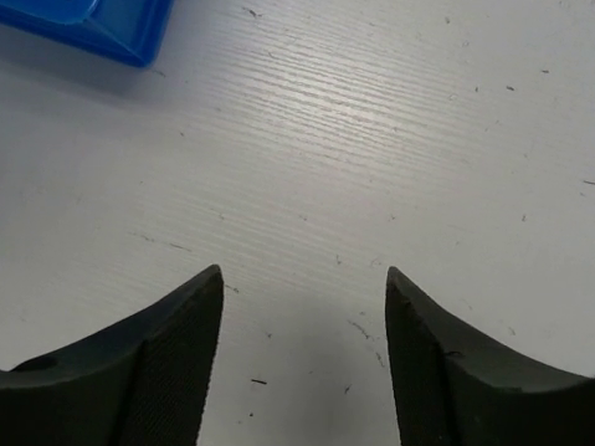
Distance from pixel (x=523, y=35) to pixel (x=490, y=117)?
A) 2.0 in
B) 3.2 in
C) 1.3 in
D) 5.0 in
A
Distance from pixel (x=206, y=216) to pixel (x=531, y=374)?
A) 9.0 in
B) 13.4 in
A
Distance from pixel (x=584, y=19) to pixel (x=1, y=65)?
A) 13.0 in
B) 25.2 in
A
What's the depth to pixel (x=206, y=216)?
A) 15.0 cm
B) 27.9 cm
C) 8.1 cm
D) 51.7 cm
B
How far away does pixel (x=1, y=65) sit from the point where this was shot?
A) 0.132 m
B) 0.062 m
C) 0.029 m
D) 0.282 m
D
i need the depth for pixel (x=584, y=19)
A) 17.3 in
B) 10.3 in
B
